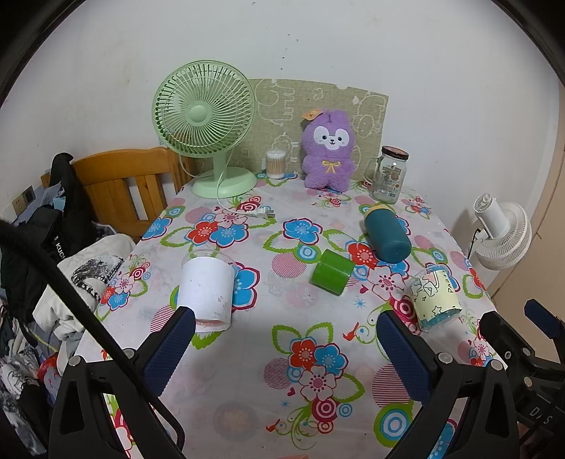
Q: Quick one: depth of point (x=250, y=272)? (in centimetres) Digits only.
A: 32.7
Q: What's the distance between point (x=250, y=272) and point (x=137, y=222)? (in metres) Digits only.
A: 0.686
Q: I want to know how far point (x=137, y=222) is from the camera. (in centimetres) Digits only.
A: 72.8
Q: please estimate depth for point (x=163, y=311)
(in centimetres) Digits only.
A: 25.9
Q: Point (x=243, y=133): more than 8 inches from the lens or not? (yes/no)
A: yes
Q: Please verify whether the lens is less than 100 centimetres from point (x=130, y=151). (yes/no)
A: yes
